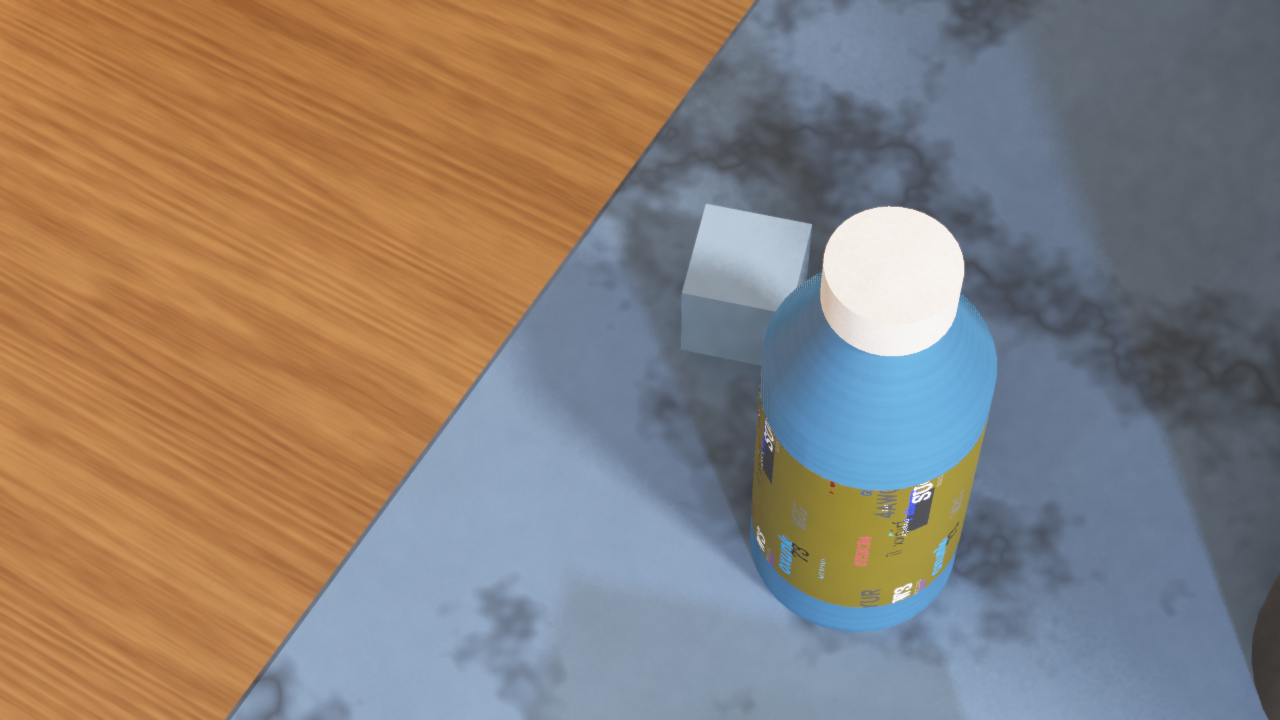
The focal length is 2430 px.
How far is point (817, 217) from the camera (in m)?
0.68
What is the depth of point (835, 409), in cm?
53.6
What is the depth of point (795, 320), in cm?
54.4
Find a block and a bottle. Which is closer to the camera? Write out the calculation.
Block: pixel (740, 280), depth: about 63.8 cm
Bottle: pixel (870, 425), depth: about 53.5 cm
Comparison: 53.5 < 63.8
Closer to the camera: bottle
